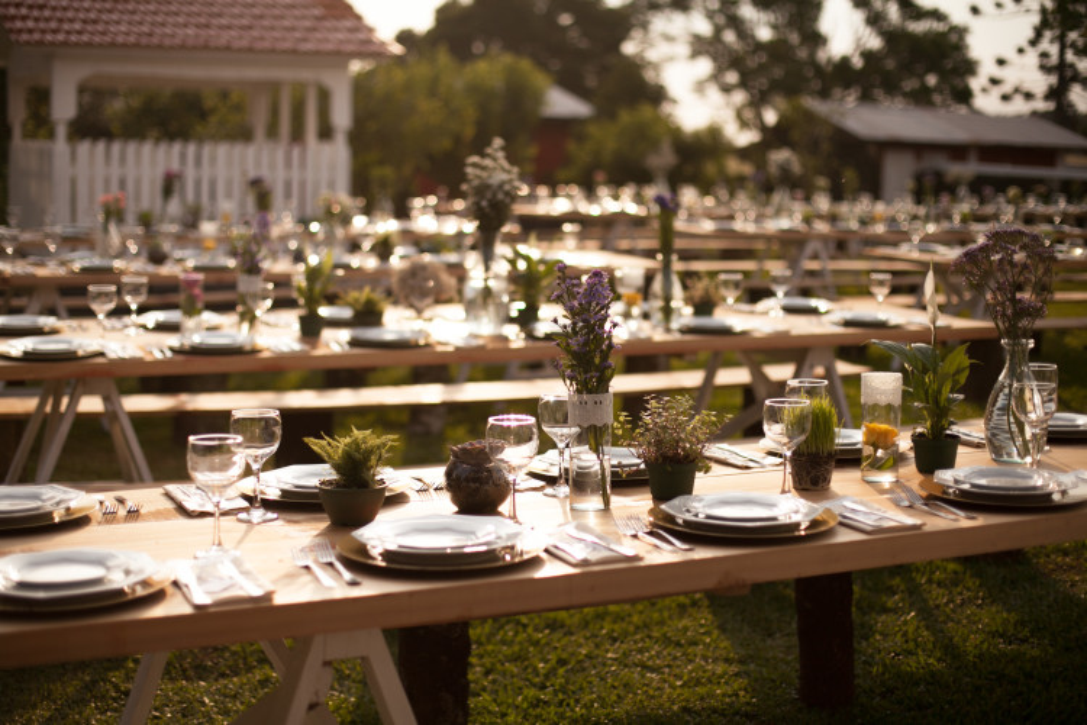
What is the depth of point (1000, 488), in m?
2.90
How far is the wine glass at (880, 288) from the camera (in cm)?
584.4
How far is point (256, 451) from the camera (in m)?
2.56
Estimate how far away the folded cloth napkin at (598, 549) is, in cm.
245.2
